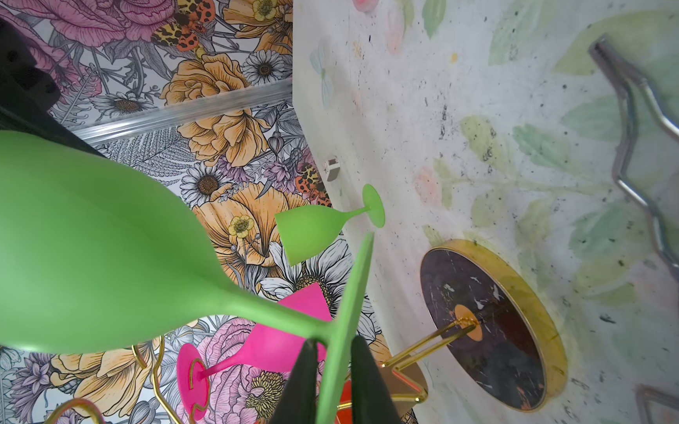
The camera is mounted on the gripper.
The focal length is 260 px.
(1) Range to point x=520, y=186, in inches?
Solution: That's 7.8 in.
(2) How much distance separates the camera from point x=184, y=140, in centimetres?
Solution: Maybe 73.5 cm.
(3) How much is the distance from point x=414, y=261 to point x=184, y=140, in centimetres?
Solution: approx 69.7 cm
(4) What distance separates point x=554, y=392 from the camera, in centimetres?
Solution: Maybe 22.8 cm.
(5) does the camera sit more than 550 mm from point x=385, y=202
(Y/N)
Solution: N
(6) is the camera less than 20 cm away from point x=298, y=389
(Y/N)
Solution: Y
